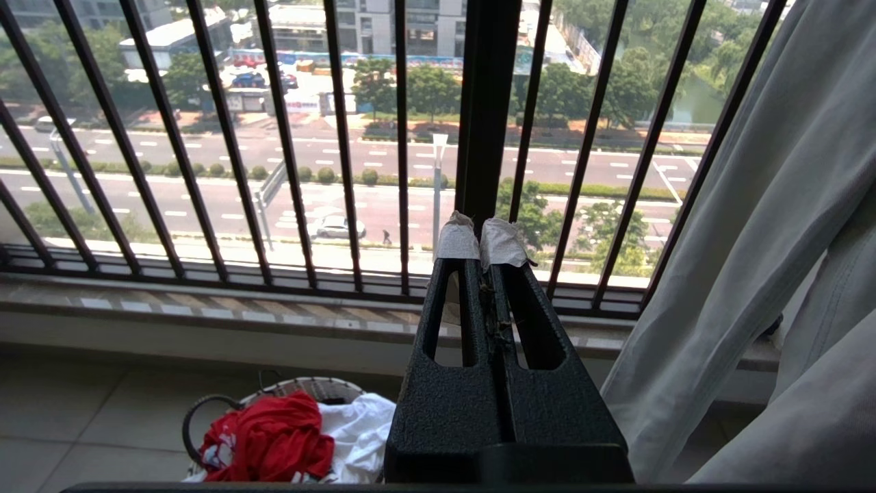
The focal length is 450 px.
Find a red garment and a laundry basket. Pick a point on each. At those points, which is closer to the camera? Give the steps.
Red garment: at (269, 432), depth ≈ 80.1 cm
Laundry basket: at (332, 391), depth ≈ 96.5 cm
Comparison: 80.1 < 96.5
Closer: red garment
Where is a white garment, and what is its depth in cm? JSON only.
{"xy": [792, 177], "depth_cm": 41.2}
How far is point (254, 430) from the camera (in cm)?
79.2
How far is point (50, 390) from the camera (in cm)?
127.4
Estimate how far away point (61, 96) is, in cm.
94.4
